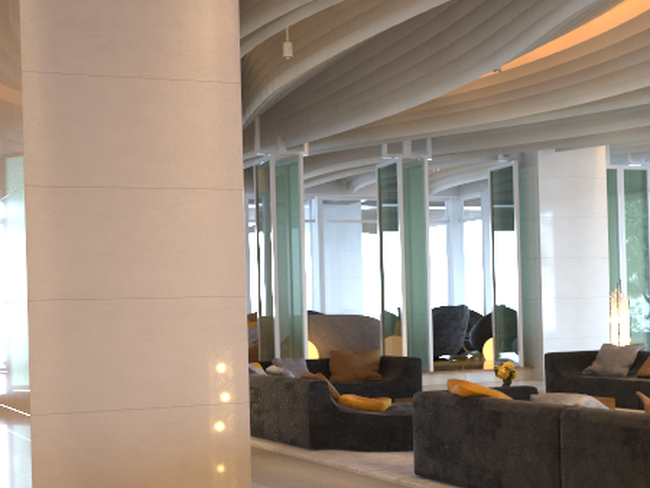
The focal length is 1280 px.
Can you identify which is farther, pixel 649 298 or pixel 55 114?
pixel 649 298

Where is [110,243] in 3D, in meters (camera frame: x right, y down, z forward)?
(-1.20, 0.00, 7.27)

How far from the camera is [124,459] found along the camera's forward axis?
7.23 meters

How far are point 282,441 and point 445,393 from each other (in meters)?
2.99

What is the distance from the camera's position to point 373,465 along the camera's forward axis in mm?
9245

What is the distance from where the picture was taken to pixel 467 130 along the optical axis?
1722 centimetres

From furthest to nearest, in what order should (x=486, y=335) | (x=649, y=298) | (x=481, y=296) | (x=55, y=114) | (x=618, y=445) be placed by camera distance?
1. (x=481, y=296)
2. (x=486, y=335)
3. (x=649, y=298)
4. (x=55, y=114)
5. (x=618, y=445)

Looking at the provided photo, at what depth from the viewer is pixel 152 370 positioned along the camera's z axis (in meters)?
7.32

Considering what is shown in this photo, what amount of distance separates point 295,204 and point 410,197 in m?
1.99

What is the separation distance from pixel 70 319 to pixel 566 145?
13.0 m

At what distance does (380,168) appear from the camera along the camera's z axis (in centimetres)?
1976

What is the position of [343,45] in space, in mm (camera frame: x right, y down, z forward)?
(169, -1789, 11675)

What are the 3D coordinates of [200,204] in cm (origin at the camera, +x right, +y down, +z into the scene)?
(-72, -23, 748)

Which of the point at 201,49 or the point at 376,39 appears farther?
the point at 376,39

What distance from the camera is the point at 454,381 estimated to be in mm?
8361

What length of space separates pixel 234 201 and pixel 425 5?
3380 mm

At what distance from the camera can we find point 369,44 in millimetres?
14129

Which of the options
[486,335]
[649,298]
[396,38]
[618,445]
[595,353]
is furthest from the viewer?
[486,335]

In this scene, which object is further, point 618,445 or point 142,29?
point 142,29

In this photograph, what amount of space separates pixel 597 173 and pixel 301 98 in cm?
545

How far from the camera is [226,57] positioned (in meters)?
7.59

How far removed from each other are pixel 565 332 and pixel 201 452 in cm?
1293

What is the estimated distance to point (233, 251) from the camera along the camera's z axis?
7540 mm
